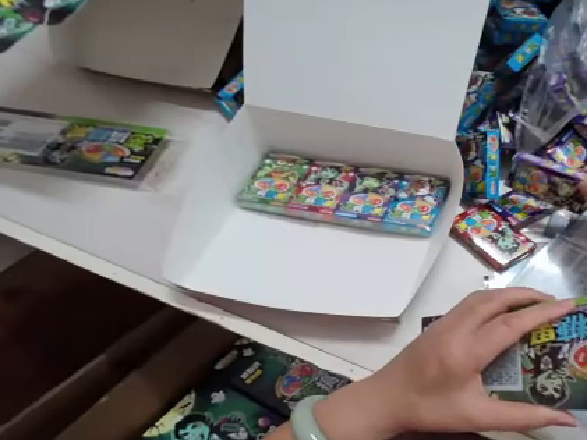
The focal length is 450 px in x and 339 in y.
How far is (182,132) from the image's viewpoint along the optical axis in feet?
1.86

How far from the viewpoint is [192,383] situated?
0.76m

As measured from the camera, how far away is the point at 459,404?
0.22 meters

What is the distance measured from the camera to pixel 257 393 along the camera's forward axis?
71.4cm

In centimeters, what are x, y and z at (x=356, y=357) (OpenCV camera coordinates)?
(4.7, 14.7, 35.6)

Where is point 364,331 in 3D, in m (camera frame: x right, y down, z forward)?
(0.055, 0.121, 0.362)

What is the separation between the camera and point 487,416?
21.4 cm

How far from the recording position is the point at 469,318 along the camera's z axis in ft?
0.77

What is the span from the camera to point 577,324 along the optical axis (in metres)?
0.21

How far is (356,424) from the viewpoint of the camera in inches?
9.93

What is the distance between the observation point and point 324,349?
1.203 feet

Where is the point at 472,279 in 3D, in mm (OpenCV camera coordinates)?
(153, 70, 373)
